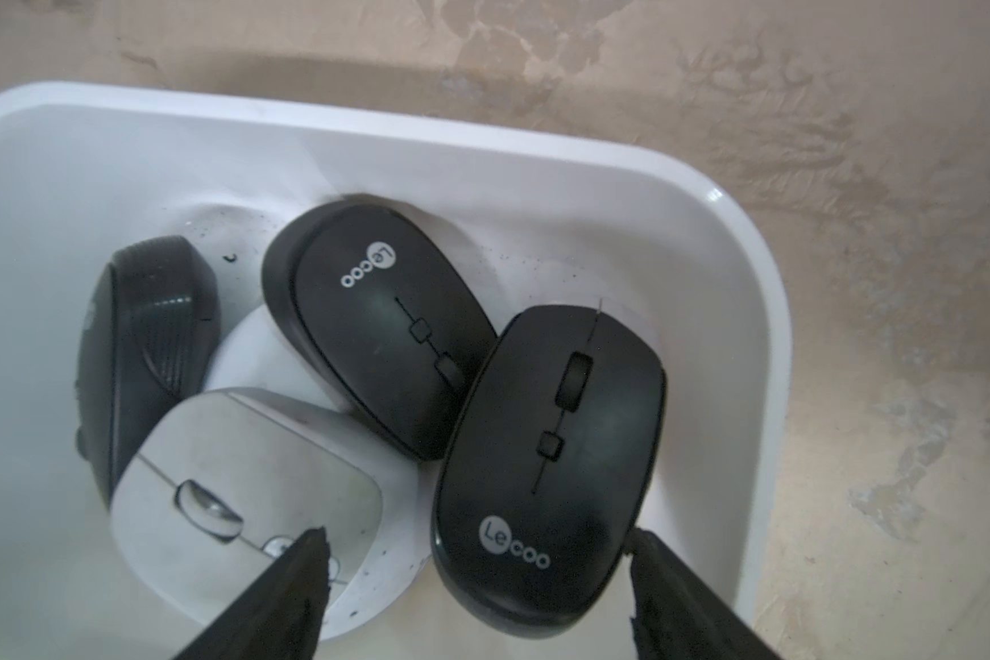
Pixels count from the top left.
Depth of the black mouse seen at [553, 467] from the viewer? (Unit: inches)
Roughly 4.3 in from the viewpoint.
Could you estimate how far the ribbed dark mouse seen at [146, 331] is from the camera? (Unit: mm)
Its depth is about 130 mm.
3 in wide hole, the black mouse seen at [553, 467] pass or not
Yes
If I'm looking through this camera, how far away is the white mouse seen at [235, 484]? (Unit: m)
Maybe 0.115 m.
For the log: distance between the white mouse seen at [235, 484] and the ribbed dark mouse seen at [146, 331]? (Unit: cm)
It comes to 6.0 cm.
